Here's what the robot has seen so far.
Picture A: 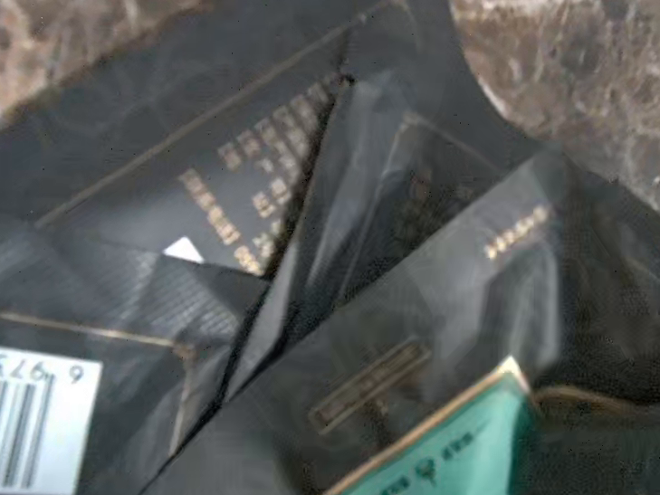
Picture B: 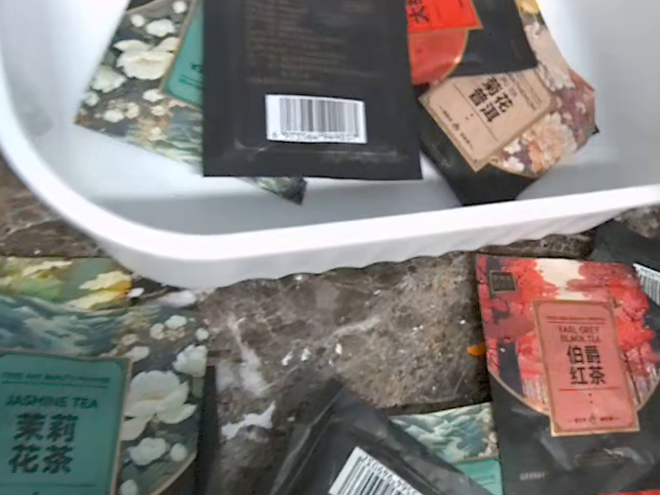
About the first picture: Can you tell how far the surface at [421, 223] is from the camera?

0.106 m.

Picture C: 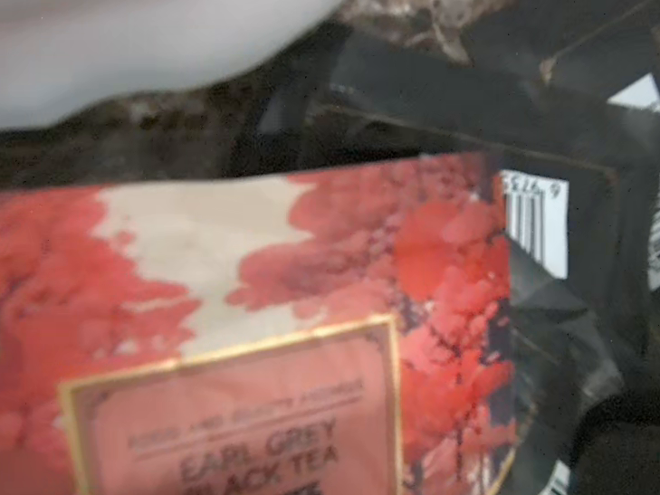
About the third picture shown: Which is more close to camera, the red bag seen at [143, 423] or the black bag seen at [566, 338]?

The red bag.

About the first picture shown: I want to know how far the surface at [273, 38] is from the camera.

0.099 m.

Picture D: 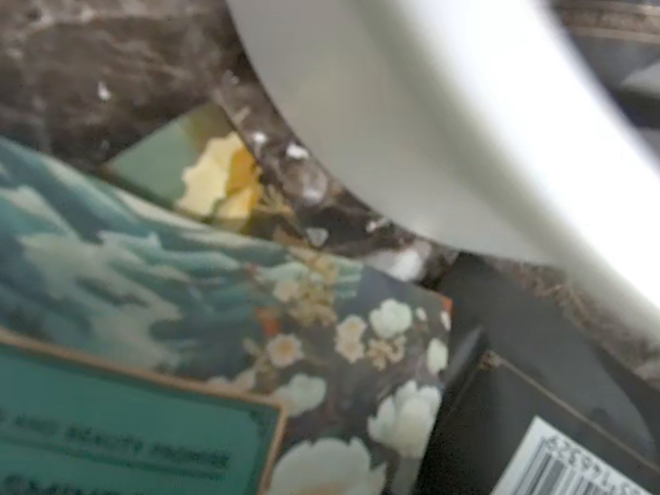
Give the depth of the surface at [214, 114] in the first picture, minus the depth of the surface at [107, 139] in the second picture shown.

-0.131 m.

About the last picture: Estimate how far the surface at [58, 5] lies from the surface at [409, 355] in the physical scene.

0.060 m.

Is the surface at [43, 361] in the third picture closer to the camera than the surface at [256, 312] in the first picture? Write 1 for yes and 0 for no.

1

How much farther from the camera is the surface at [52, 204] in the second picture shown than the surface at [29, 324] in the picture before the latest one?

0.079 m.

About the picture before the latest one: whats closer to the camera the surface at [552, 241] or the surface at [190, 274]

The surface at [190, 274].

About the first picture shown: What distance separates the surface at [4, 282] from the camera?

0.085 m.

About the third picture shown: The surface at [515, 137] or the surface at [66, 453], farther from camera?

The surface at [515, 137].

